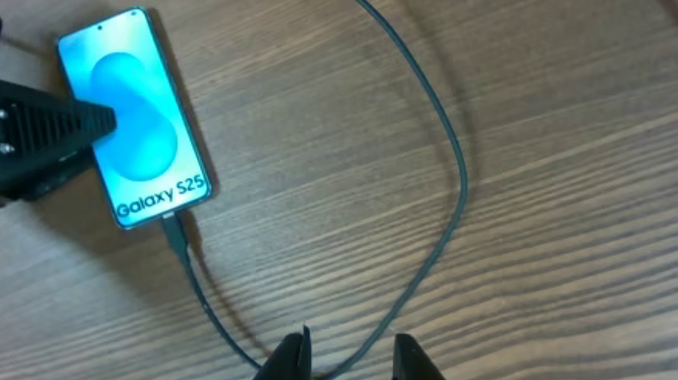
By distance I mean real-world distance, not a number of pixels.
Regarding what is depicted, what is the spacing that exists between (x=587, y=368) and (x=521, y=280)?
0.063m

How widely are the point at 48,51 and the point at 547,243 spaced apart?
0.383 meters

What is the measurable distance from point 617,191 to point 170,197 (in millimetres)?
285

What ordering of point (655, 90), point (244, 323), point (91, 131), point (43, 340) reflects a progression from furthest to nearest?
1. point (43, 340)
2. point (244, 323)
3. point (91, 131)
4. point (655, 90)

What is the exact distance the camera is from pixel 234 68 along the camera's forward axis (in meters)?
0.342

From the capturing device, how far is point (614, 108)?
28.5 cm

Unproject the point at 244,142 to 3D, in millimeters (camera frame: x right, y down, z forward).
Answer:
(-64, -33, 342)

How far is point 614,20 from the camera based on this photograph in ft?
0.929

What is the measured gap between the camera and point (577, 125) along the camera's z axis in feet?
0.952

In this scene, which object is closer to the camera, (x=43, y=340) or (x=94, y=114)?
(x=94, y=114)

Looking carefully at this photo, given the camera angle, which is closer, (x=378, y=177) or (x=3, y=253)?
(x=378, y=177)

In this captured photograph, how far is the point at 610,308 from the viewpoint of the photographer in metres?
0.289

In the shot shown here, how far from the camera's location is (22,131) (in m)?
0.295

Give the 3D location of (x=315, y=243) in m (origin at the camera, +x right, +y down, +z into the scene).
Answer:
(-0.015, 0.035, 0.331)

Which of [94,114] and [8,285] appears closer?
[94,114]

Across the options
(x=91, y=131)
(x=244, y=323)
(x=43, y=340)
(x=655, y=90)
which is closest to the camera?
(x=655, y=90)

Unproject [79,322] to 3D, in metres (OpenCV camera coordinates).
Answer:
(-0.193, 0.099, 0.378)

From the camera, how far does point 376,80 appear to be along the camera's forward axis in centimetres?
31.9

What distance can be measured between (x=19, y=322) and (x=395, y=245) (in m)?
0.300

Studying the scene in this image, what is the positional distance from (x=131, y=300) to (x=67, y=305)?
56mm

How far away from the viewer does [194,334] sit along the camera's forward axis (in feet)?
1.163

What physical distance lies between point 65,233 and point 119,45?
0.480 ft

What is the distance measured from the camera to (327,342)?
331mm
